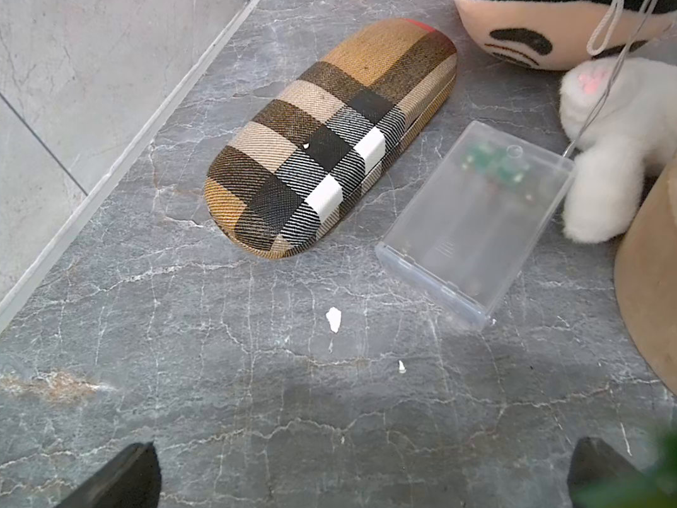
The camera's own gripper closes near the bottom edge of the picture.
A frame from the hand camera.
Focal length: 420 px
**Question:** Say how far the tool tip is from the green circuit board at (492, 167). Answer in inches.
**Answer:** Approx. 6.0 in.

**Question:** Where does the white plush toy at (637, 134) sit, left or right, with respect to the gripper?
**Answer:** Right.

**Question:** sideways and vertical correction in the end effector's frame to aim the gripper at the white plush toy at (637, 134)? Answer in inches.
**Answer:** Right 4.5 in, then up 1.7 in.

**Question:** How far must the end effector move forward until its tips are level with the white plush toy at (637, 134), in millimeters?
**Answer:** Approx. 113 mm.

